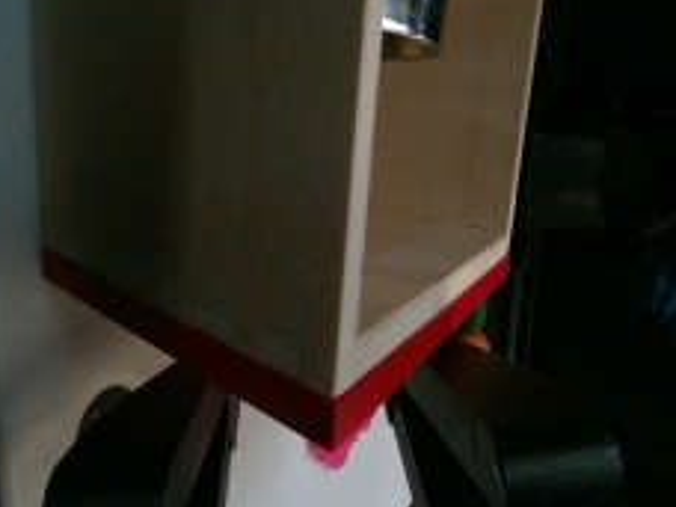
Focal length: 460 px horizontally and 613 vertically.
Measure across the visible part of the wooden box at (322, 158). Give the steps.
True size ≈ 12.9 cm
Opposite edges: (42, 158), (517, 158)
Size in the image = 517 − 42 = 475 px
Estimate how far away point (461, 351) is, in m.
0.102
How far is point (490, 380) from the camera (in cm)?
8.9
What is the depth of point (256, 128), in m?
0.073
